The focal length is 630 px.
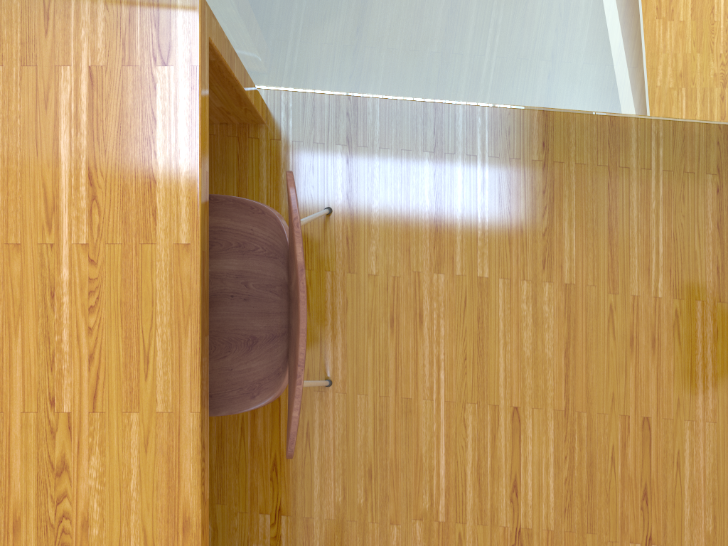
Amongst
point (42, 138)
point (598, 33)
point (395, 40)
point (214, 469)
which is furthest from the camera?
point (214, 469)

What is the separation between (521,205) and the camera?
4.94 ft

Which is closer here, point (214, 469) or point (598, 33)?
point (598, 33)

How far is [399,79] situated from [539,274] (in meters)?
0.56

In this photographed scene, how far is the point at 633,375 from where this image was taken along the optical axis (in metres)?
1.50

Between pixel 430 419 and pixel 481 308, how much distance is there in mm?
291

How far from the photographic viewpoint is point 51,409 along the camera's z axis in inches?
35.4

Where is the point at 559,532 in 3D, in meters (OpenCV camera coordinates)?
(0.47, 0.62, 1.50)

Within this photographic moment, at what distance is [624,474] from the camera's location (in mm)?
1504

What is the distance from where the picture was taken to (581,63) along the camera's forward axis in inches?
46.1

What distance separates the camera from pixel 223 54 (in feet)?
3.43

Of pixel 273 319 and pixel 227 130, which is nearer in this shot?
pixel 273 319

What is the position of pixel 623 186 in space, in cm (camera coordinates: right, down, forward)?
(62, -21, 150)

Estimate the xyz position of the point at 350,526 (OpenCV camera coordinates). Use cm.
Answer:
(-3, 60, 150)

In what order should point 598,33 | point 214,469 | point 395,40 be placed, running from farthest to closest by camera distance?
1. point 214,469
2. point 395,40
3. point 598,33

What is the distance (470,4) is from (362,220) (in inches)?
25.1

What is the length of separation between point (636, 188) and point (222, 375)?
3.45 feet

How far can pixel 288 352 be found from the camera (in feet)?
3.58

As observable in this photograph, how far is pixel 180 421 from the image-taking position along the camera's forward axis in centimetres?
90

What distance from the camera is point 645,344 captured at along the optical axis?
1.50 m

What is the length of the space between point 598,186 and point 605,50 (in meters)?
0.47

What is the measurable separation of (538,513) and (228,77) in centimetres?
120
